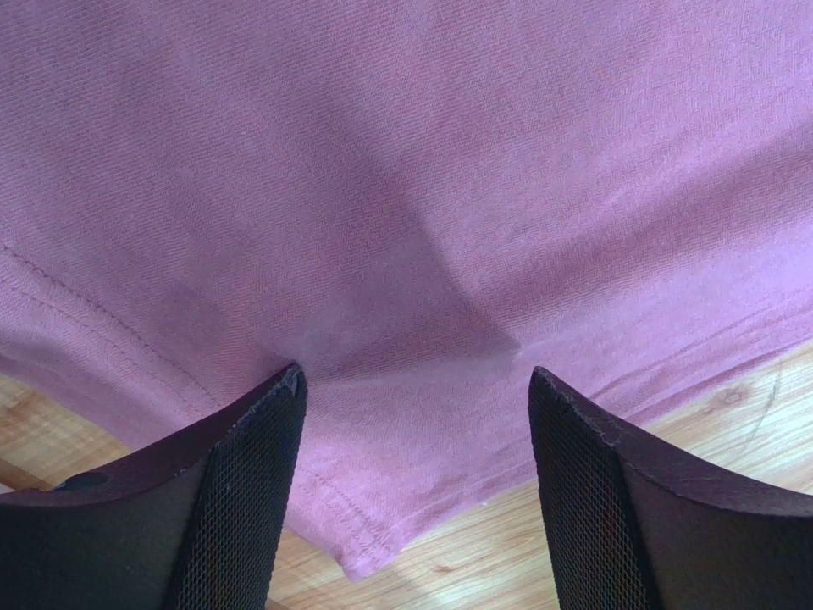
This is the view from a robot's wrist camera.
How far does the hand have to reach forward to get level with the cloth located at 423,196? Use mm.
Close to 20 millimeters.
